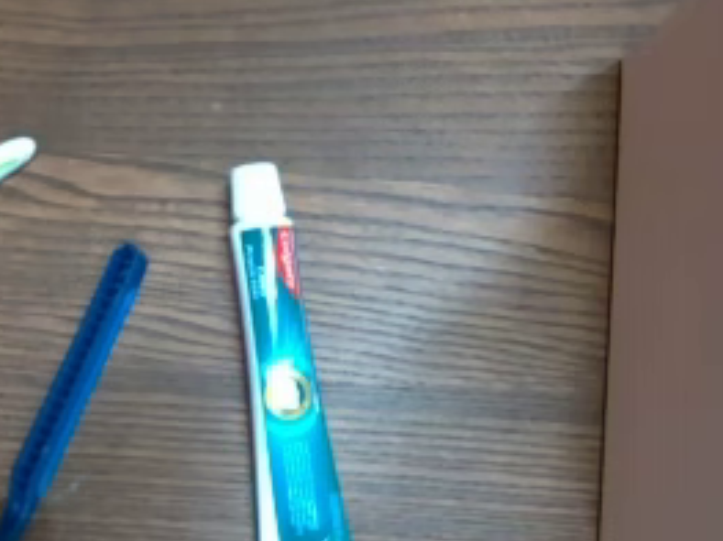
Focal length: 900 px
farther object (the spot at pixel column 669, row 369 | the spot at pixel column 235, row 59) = The spot at pixel column 235, row 59
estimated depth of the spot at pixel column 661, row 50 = 12 in
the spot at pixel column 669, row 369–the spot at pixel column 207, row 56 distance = 7 in
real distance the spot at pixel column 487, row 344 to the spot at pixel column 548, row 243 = 2 in
